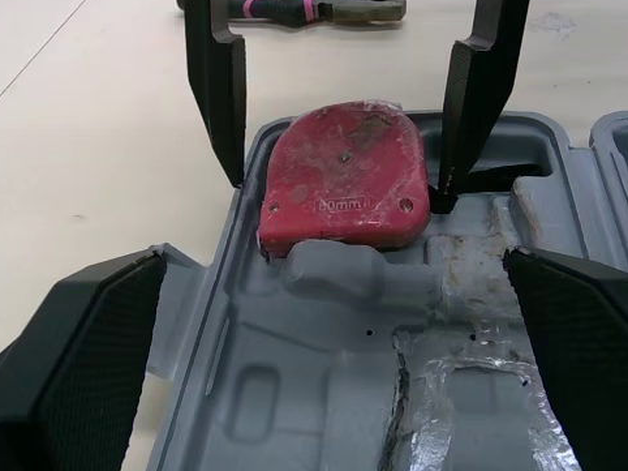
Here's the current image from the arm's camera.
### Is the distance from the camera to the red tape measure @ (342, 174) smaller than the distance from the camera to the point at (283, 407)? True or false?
False

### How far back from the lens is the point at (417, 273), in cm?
16.6

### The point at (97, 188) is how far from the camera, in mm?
235

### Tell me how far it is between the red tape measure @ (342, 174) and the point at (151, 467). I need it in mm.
108

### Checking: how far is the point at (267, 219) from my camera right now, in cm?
18.0

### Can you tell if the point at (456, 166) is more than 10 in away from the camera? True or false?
False

